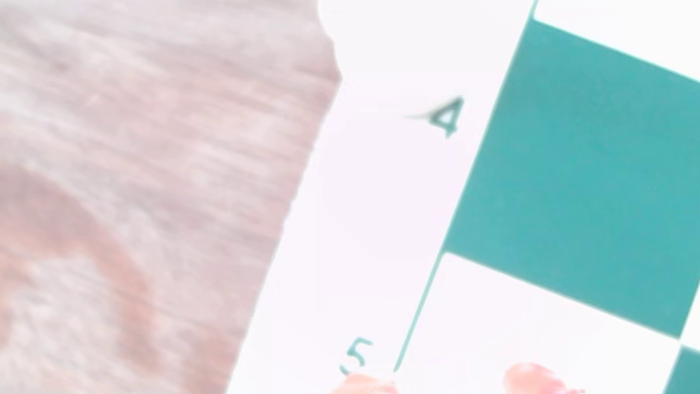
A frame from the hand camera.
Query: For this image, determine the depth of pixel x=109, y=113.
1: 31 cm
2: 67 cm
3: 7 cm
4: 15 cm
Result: 4
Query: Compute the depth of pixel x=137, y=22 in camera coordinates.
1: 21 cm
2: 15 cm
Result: 2
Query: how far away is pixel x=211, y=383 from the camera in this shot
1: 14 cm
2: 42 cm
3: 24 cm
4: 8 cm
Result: 1
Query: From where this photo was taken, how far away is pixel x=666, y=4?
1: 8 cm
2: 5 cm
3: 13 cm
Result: 3
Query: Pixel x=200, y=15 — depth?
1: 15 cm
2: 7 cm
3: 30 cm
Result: 1
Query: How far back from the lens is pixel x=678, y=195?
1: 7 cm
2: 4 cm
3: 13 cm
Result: 3
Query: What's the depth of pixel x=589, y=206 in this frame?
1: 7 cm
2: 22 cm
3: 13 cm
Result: 3
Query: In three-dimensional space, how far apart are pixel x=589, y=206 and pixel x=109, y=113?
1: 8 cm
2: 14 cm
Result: 1
